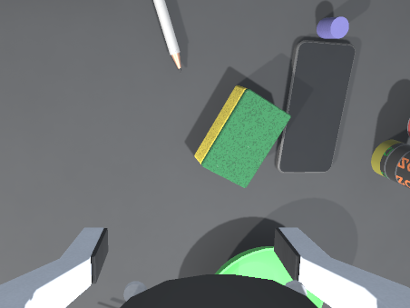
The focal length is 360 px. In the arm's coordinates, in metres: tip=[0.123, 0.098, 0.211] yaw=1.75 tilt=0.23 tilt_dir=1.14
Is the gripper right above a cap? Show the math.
Cap: at (333, 27)
Spot straight below the gripper: (137, 123)
Gap right in the picture ~ 0.194 m
Gap up in the picture ~ 0.096 m
Picture right, in the arm's axes = (cos(yaw), sin(yaw)) = (cos(1.75), sin(1.75)) = (-0.178, 0.984)
Picture up, in the arm's axes = (-sin(yaw), cos(yaw)) = (-0.984, -0.178)
Move = gap right * picture right + gap up * picture up = 0.194 * (-0.178, 0.984) + 0.096 * (-0.984, -0.178) = (-0.129, 0.174) m
Goal = tip + move = (0.123, 0.098) + (-0.129, 0.174) = (-0.006, 0.272) m
Distance to move = sqrt((-0.129)**2 + 0.174**2) = 0.217 m
Lined up (within 0.02 m)? 0.217 >= 0.02, so no
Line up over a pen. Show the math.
Pen: at (160, 7)
Spot straight below the gripper: (137, 123)
Gap right in the picture ~ 0.024 m
Gap up in the picture ~ 0.110 m
Picture right, in the arm's axes = (cos(yaw), sin(yaw)) = (cos(1.75), sin(1.75)) = (-0.178, 0.984)
Picture up, in the arm's axes = (-sin(yaw), cos(yaw)) = (-0.984, -0.178)
Move = gap right * picture right + gap up * picture up = 0.024 * (-0.178, 0.984) + 0.110 * (-0.984, -0.178) = (-0.113, 0.004) m
Goal = tip + move = (0.123, 0.098) + (-0.113, 0.004) = (0.010, 0.102) m
Distance to move = sqrt((-0.113)**2 + 0.004**2) = 0.113 m
Lined up before the move (within 0.02 m)? 0.113 >= 0.02, so no
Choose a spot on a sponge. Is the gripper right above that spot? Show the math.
Sponge: at (242, 136)
Spot straight below the gripper: (137, 123)
Gap right in the picture ~ 0.103 m
Gap up in the picture ~ -0.010 m
Picture right, in the arm's axes = (cos(yaw), sin(yaw)) = (cos(1.75), sin(1.75)) = (-0.178, 0.984)
Picture up, in the arm's axes = (-sin(yaw), cos(yaw)) = (-0.984, -0.178)
Move = gap right * picture right + gap up * picture up = 0.103 * (-0.178, 0.984) + (-0.010) * (-0.984, -0.178) = (-0.008, 0.103) m
Goal = tip + move = (0.123, 0.098) + (-0.008, 0.103) = (0.115, 0.201) m
Distance to move = sqrt((-0.008)**2 + 0.103**2) = 0.103 m
Lined up (within 0.02 m)? 0.103 >= 0.02, so no
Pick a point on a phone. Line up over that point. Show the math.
Phone: at (314, 105)
Spot straight below the gripper: (137, 123)
Gap right in the picture ~ 0.196 m
Gap up in the picture ~ 0.015 m
Picture right, in the arm's axes = (cos(yaw), sin(yaw)) = (cos(1.75), sin(1.75)) = (-0.178, 0.984)
Picture up, in the arm's axes = (-sin(yaw), cos(yaw)) = (-0.984, -0.178)
Move = gap right * picture right + gap up * picture up = 0.196 * (-0.178, 0.984) + 0.015 * (-0.984, -0.178) = (-0.050, 0.190) m
Goal = tip + move = (0.123, 0.098) + (-0.050, 0.190) = (0.073, 0.288) m
Distance to move = sqrt((-0.050)**2 + 0.190**2) = 0.196 m
Lined up before the move (within 0.02 m)? 0.196 >= 0.02, so no
